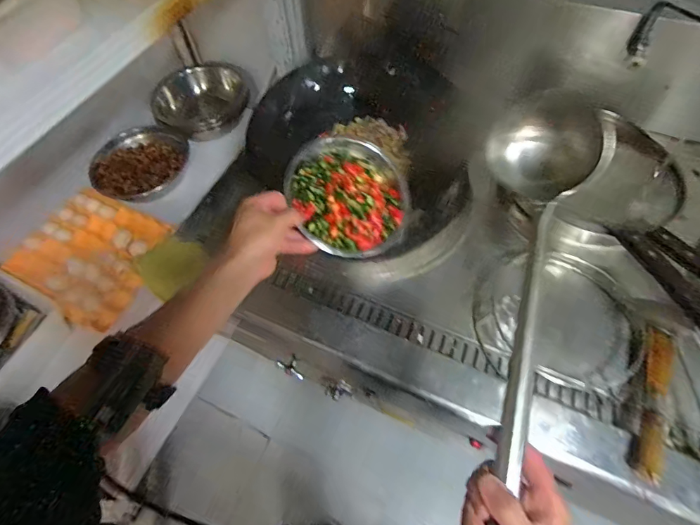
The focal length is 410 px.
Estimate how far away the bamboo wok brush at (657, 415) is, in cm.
58.4
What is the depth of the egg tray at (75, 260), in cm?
86.7
